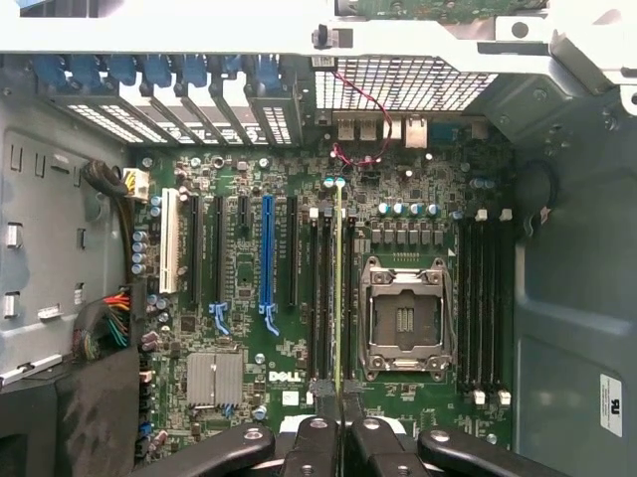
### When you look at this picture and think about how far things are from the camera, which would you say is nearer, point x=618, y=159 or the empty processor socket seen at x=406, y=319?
In the comparison between point x=618, y=159 and the empty processor socket seen at x=406, y=319, the closer to the camera is point x=618, y=159.

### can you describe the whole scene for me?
it's a look down into an open computer case with a green dell motherboard inside. there's a silver processor socket with memory slots on both sides, plus a row of expansion slots on the left, one of them blue. black gripper fingers reach in from the bottom, and there are cables and a dark cover on the left side.

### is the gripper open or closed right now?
it's closed around a thin green board.

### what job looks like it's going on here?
installing or removing a memory stick

